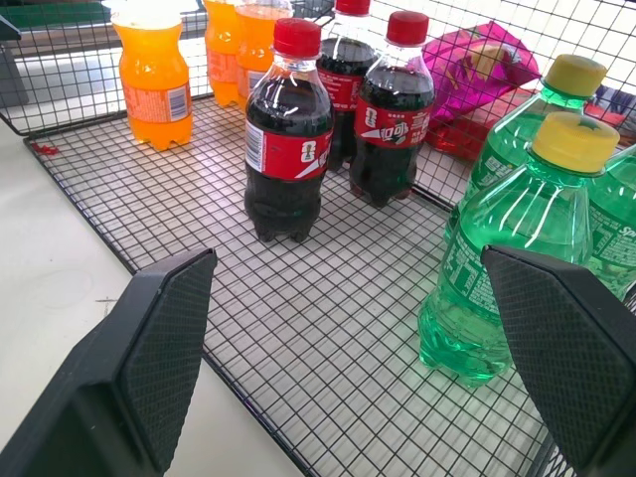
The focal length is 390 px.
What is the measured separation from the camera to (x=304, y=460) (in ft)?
0.662

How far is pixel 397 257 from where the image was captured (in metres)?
0.330

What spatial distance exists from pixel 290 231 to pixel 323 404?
0.137 metres

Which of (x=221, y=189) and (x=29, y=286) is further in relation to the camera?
(x=221, y=189)

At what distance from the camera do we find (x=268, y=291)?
0.285m

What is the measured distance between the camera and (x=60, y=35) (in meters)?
0.438

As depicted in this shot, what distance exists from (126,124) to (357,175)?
10.74 inches

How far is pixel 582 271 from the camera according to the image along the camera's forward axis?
7.6 centimetres

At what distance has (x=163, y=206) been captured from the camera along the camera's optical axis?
0.341 metres

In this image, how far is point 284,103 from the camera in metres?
0.255

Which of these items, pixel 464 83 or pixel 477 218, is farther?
pixel 464 83

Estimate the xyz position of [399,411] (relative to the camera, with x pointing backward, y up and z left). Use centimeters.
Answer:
(-23.0, -10.3, -5.0)

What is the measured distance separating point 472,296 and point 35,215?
32.9 cm

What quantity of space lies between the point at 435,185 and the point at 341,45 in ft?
0.559

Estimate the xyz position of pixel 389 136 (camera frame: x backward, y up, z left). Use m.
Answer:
(-0.320, 0.081, -0.061)

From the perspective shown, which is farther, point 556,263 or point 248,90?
point 248,90

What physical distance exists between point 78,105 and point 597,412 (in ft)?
1.761

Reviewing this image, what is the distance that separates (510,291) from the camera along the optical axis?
91 mm

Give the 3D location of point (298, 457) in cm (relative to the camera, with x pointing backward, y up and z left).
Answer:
(-20.3, -11.5, 0.8)

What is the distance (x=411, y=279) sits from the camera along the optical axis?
31.4 centimetres

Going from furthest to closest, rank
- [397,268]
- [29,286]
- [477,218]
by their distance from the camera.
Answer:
[397,268]
[29,286]
[477,218]

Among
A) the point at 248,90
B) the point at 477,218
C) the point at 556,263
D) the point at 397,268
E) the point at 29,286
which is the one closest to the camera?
the point at 556,263

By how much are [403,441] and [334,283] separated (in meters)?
0.119
